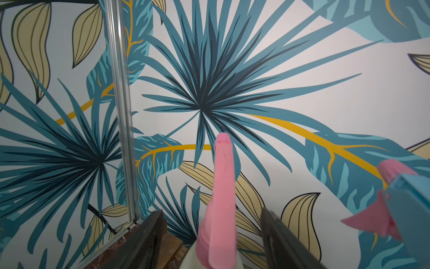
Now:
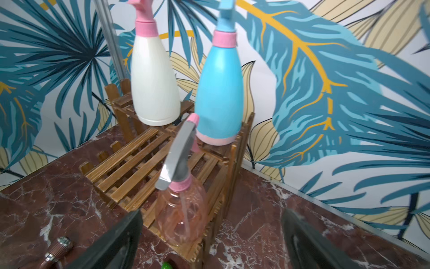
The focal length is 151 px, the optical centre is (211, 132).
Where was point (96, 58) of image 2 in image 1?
[104, 163]
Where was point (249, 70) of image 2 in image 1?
[311, 202]
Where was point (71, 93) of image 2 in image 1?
[59, 213]
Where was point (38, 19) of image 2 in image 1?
[47, 135]
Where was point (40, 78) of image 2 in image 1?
[22, 203]
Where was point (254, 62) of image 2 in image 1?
[318, 194]
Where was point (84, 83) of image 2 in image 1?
[81, 195]
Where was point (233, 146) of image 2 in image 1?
out of view
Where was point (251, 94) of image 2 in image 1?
[315, 233]
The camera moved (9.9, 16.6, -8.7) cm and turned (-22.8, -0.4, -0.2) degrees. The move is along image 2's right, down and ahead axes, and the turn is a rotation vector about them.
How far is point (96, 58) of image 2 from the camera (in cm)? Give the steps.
In image 1: (104, 163)
Lens distortion: small, but non-square pixels can throw off triangulation
Depth ≈ 60.0 cm
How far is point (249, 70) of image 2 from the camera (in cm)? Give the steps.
In image 1: (311, 202)
Lens distortion: small, but non-square pixels can throw off triangulation
Depth ≈ 42.3 cm
